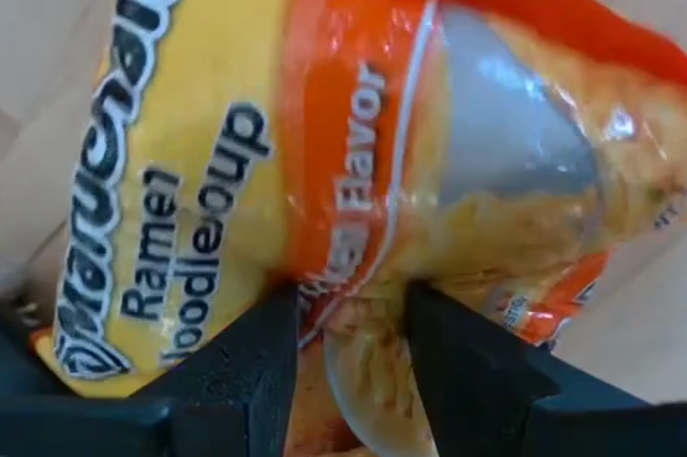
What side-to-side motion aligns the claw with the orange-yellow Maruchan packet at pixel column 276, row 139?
0.015 metres left.
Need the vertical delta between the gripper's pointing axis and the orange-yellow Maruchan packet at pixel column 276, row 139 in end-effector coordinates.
0.040 metres up.
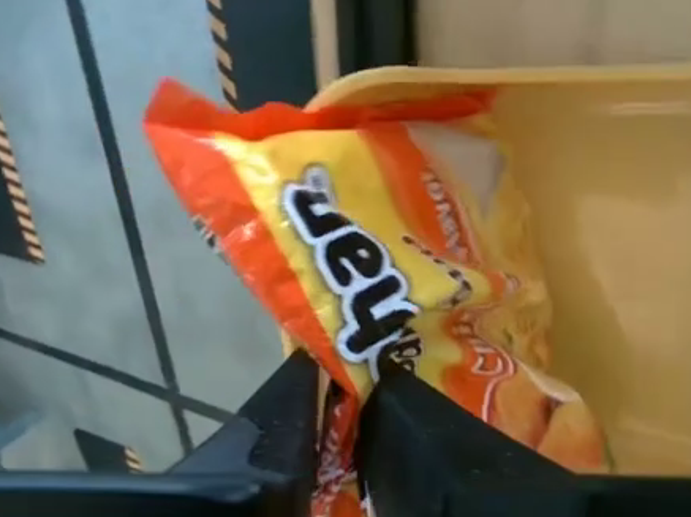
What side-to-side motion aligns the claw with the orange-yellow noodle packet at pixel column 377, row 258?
0.006 metres right.
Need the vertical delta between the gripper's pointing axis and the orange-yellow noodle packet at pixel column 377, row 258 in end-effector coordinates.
0.027 metres up.
